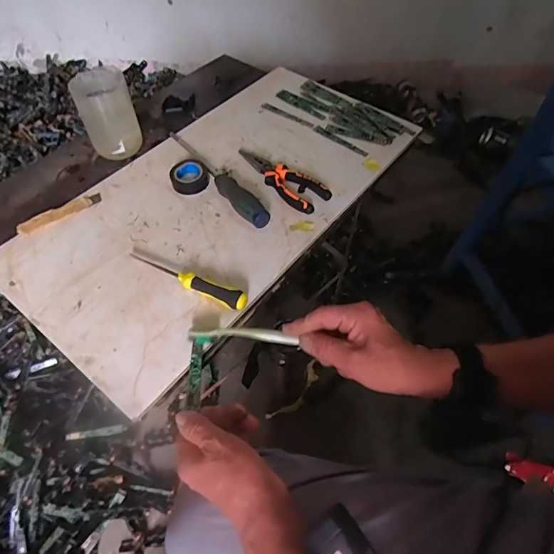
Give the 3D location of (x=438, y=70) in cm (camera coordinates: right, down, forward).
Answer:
(42.6, -54.6, 107.8)

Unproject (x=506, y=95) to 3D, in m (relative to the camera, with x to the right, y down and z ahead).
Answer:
(0.619, -0.489, 1.102)

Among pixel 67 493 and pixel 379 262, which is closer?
pixel 67 493

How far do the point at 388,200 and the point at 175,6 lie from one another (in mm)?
803

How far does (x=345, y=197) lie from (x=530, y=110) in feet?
3.05

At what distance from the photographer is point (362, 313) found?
1.233ft

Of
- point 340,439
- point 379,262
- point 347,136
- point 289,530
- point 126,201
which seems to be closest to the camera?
point 289,530

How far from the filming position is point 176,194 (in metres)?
0.56

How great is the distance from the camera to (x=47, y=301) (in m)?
0.46

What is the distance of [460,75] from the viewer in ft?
3.51

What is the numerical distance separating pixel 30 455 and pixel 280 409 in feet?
1.52

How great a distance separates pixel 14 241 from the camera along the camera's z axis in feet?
1.65

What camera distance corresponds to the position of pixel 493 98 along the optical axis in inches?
43.96

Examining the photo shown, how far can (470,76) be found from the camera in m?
1.06

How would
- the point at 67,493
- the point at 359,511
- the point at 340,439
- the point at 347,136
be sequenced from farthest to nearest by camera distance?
the point at 340,439 > the point at 67,493 > the point at 347,136 > the point at 359,511

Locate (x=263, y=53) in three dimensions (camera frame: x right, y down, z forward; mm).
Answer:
(-41, -669, 1220)

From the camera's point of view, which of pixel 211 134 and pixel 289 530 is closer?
pixel 289 530

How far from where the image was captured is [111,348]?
428mm

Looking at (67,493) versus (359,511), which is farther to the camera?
(67,493)

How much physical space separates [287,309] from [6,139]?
963mm

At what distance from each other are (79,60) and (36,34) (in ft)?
0.42

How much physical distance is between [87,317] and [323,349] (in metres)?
0.26

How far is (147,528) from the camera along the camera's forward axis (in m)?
0.71
